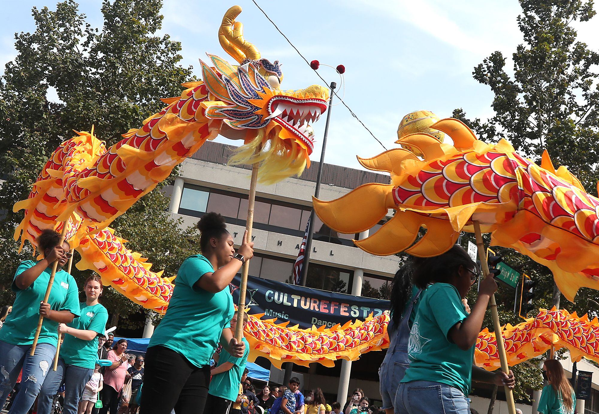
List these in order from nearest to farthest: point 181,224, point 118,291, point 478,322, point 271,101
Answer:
point 478,322, point 271,101, point 118,291, point 181,224

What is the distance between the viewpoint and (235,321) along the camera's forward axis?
5371 mm

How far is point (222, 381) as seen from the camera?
5.15 meters

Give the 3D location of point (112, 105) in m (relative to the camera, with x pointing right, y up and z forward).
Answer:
(-4.42, 2.41, 14.46)

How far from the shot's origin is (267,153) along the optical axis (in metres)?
4.91

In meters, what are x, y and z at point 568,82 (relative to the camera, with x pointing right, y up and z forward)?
(6.74, 3.13, 15.31)

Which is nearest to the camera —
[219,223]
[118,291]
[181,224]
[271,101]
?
[219,223]

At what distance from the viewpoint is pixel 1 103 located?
14.2 m

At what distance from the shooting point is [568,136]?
568 inches

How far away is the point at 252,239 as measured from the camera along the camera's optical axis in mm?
23000

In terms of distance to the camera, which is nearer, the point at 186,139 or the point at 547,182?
the point at 547,182

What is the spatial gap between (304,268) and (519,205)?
13771mm

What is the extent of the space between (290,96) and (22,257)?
509 inches

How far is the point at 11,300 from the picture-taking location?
1527 centimetres

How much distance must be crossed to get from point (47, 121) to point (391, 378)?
42.5 ft

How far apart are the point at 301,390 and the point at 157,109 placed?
47.2 ft

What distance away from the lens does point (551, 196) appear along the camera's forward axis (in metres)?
3.75

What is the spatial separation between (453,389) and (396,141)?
2078mm

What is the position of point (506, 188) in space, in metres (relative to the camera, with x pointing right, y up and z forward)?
(1.26, 0.11, 3.74)

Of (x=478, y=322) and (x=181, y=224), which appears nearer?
(x=478, y=322)

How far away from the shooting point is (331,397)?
26.1 metres

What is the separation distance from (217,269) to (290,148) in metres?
1.85

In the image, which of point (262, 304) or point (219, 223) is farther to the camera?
point (262, 304)
